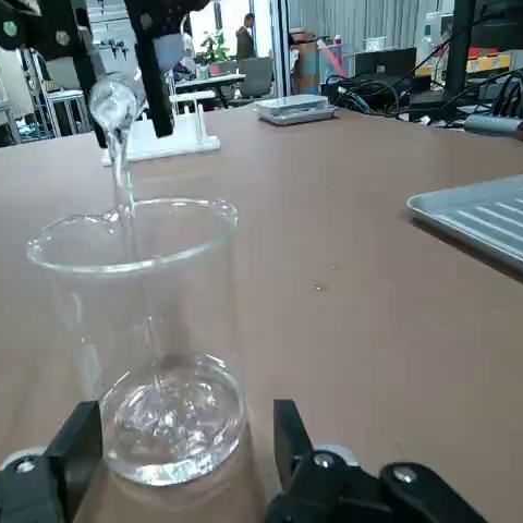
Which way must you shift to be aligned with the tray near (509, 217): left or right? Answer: Right.
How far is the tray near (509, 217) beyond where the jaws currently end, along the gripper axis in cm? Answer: 19.8 centimeters.
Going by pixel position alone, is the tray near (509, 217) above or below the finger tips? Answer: Above.
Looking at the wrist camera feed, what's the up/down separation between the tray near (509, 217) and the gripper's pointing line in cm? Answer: Up 7.0 centimeters.
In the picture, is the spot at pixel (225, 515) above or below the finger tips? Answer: Below.
